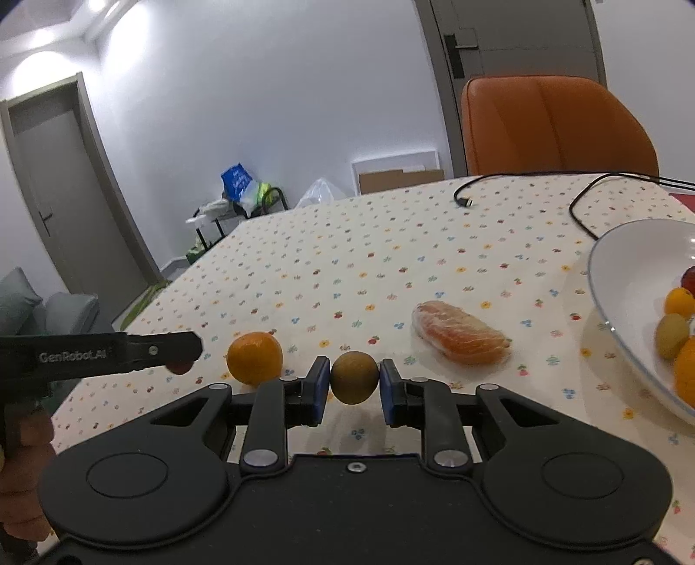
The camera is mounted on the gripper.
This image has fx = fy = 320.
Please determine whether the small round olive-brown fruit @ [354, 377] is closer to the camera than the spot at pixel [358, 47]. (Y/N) Y.
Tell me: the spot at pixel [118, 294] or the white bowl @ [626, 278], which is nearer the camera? The white bowl @ [626, 278].
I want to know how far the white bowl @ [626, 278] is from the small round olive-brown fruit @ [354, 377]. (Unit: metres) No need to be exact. 0.2 m.
